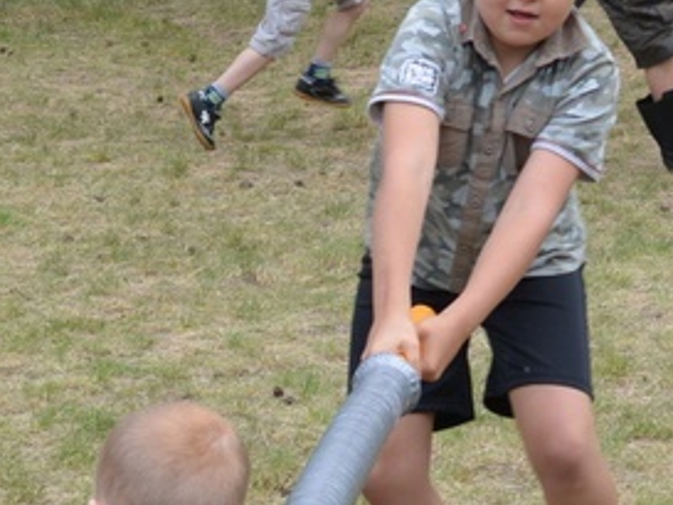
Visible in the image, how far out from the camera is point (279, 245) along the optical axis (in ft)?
28.1

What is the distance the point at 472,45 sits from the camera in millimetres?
4309

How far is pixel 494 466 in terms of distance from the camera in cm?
618

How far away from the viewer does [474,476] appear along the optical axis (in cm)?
610

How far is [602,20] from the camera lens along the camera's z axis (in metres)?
14.1

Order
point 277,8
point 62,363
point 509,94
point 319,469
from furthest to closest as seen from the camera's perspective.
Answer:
point 277,8 > point 62,363 > point 509,94 > point 319,469

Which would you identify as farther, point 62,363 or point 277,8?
point 277,8

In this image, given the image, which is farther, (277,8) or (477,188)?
(277,8)

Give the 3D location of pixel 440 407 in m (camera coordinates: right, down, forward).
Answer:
(0.21, 0.31, 4.48)

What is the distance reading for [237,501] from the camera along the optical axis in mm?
3054

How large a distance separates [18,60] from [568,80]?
885cm

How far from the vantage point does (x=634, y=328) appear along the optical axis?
7.38 meters

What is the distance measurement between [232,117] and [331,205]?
216 cm

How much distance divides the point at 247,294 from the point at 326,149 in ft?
8.46

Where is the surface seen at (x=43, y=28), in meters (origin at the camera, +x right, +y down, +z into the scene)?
(-1.84, -1.41, 13.91)

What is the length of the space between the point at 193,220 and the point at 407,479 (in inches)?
181

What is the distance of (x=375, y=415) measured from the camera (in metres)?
3.26

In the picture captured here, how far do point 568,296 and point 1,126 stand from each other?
6.87 m

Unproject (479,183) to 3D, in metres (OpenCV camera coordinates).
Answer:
(0.27, -0.13, 4.34)

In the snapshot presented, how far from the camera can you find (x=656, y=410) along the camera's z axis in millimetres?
6578

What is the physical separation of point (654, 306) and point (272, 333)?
1303mm

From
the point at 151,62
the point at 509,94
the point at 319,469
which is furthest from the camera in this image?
the point at 151,62
